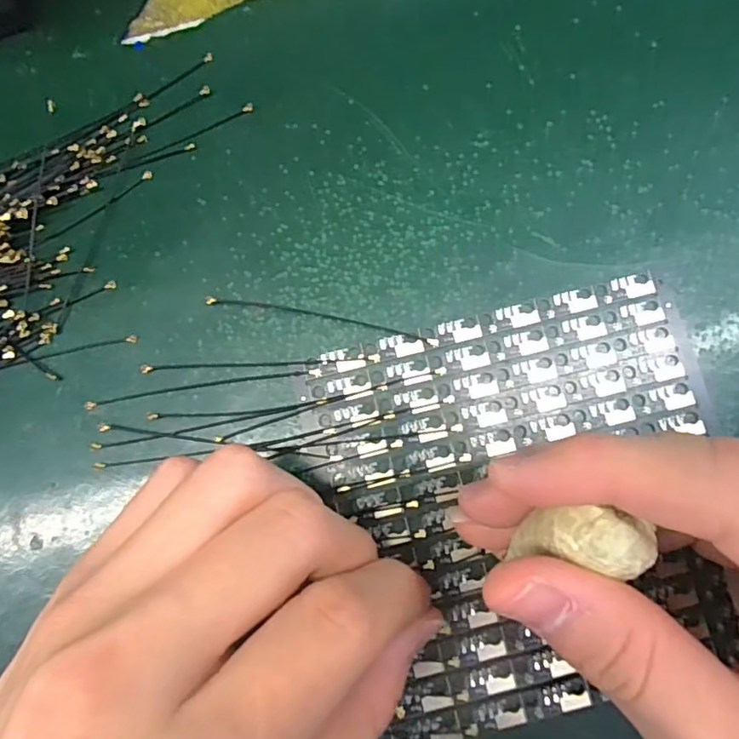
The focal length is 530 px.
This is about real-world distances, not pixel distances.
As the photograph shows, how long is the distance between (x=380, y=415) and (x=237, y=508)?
0.208 feet

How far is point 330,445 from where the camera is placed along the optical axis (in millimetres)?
172

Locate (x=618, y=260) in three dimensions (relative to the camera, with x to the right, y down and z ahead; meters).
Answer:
(0.085, -0.037, 0.181)

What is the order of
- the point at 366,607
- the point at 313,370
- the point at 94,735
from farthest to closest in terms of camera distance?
the point at 313,370
the point at 366,607
the point at 94,735

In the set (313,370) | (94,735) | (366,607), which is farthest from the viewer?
(313,370)

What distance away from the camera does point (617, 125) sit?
189 millimetres

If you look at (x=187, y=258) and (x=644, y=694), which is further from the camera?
(x=187, y=258)

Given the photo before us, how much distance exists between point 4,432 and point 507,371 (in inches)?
6.62

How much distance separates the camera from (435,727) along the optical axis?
0.159 metres

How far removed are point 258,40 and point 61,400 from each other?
0.477 ft

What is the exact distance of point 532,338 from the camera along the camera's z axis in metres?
0.177

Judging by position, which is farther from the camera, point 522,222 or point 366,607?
point 522,222

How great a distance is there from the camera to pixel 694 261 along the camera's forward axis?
7.12 inches

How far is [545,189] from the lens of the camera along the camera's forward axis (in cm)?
18.6

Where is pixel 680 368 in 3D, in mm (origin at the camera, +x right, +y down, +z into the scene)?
(102, 0, 174)

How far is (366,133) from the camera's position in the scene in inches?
7.50

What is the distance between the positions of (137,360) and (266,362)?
1.72 inches

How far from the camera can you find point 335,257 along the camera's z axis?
0.603 ft

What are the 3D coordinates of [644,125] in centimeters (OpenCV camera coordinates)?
(9.8, -8.6, 18.9)

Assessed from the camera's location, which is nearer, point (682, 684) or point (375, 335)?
point (682, 684)

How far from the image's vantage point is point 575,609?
0.348 ft

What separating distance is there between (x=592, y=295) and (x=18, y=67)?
0.218 m

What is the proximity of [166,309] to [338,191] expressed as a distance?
7.2 centimetres
